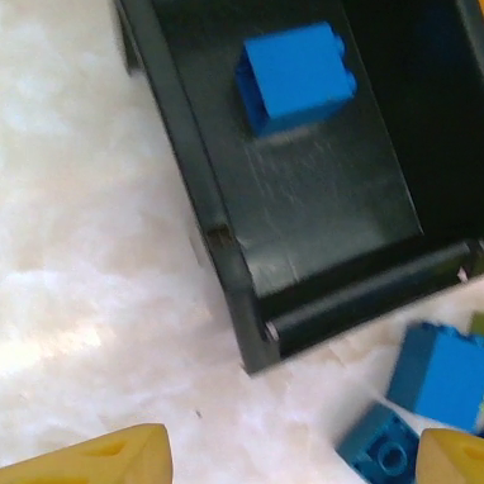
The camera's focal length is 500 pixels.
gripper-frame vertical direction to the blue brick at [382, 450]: down
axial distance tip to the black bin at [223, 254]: 0.070 metres
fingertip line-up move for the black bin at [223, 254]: left by 0.022 metres; up by 0.009 metres
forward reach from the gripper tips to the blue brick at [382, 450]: 0.097 metres
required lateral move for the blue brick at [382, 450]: right
